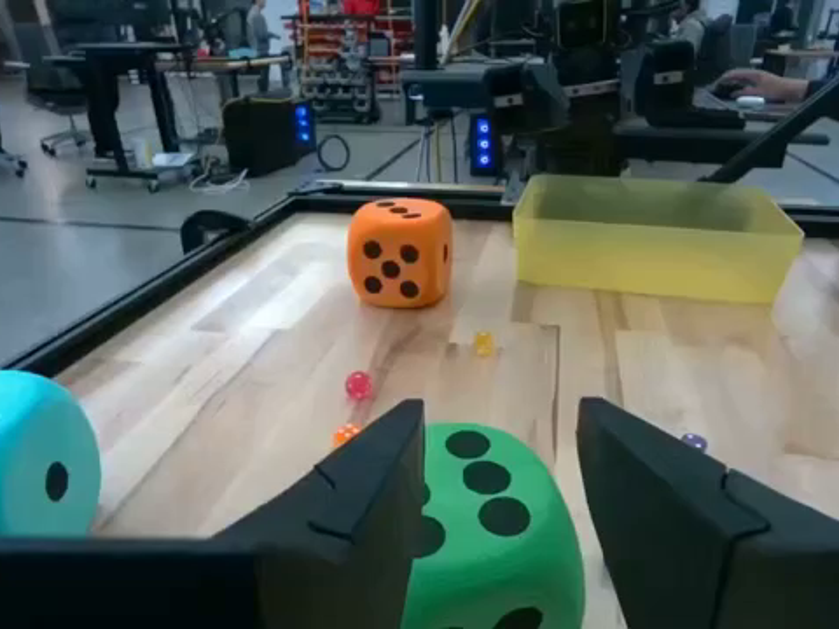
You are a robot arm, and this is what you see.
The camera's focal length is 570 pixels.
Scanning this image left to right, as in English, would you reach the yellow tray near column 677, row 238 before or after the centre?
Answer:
After.
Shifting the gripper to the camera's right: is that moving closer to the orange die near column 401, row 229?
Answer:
No.
